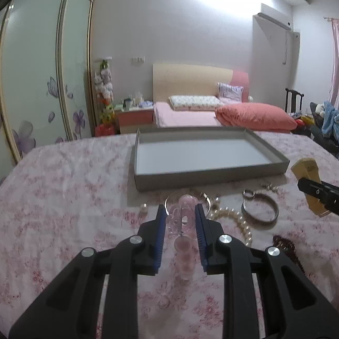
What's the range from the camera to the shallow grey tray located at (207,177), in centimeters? 26.7
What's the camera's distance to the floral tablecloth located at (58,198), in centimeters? 24.4
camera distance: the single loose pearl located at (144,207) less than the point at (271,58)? yes
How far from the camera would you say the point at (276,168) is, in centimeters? 27.9
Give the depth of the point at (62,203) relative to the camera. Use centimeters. 23.5
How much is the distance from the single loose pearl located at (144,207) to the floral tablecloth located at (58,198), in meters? 0.170
